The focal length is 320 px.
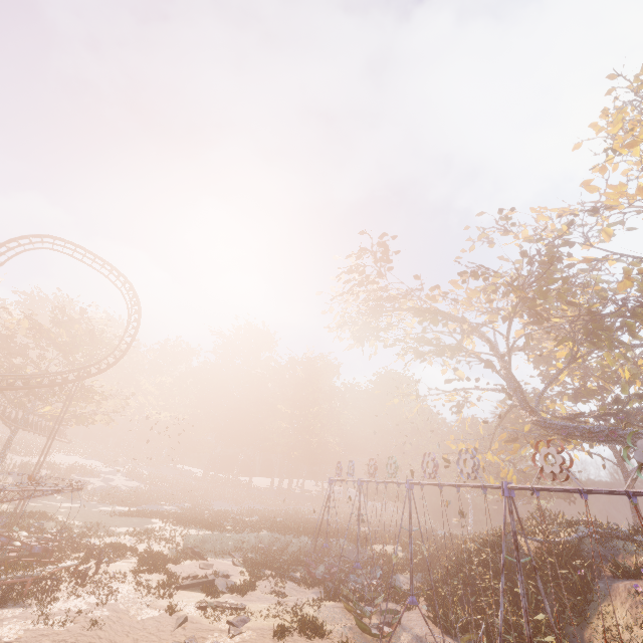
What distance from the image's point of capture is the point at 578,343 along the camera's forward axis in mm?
21125

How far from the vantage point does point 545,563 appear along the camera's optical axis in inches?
621

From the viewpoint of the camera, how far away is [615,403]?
73.7ft

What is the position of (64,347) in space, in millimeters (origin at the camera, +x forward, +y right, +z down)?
(34875, -27846, 2779)

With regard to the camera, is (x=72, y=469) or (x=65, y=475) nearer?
(x=65, y=475)

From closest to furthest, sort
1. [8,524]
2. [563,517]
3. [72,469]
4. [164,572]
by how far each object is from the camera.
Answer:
[164,572] < [8,524] < [563,517] < [72,469]

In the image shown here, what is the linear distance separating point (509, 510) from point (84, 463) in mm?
62649

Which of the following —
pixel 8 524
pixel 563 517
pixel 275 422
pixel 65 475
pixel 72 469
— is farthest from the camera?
pixel 275 422

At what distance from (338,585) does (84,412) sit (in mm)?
33570

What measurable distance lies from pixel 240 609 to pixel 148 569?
6675mm

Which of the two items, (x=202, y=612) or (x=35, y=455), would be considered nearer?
(x=202, y=612)

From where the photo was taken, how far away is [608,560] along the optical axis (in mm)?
14875

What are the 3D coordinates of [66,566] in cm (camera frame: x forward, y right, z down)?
(1515, -1200, 1153)

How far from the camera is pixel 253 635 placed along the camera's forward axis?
1277cm

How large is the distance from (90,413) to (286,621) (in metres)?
36.1

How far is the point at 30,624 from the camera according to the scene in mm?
11016

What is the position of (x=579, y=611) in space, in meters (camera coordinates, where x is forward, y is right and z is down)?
(13.51, 10.83, 12.18)

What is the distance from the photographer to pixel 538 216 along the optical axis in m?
24.1

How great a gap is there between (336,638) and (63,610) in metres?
10.7

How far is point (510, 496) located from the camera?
10.2 meters

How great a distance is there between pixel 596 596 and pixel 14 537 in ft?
100

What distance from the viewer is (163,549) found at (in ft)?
75.8
